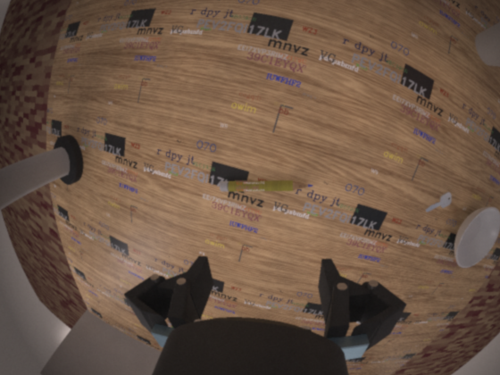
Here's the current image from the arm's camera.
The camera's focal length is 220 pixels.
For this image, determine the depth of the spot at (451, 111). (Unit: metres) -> By my estimate, the spot at (451, 111) is 0.210 m from the camera.
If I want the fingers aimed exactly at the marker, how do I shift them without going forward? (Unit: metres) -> In the wrist camera view, aligning the jaws with the marker takes a move of 0.014 m left and 0.003 m up.
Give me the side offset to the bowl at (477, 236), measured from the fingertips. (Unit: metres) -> The left/right displacement of the bowl relative to the tool tip is 0.364 m right.
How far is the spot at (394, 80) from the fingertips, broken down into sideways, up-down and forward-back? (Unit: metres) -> Using the gripper's own axes, the move from the fingertips to the spot at (394, 80) is 0.142 m right, 0.135 m up and 0.150 m forward.
